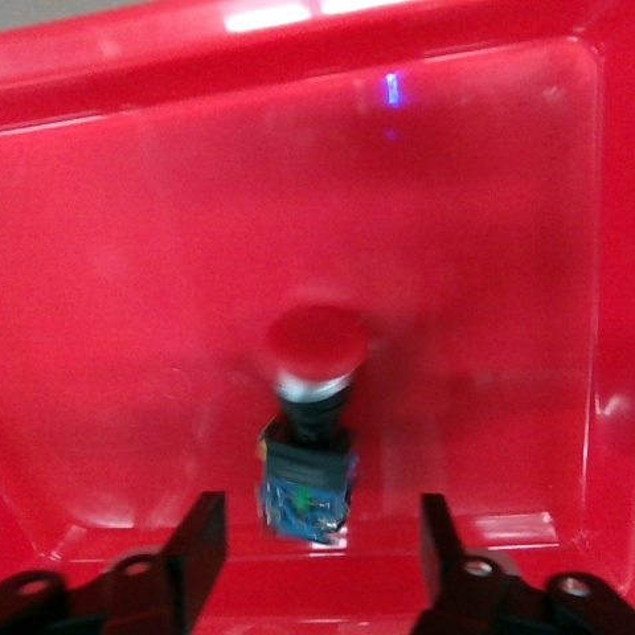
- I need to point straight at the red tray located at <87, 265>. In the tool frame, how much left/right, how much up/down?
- left by 0.096 m, up by 0.082 m
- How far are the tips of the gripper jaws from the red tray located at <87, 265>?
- roughly 0.134 m
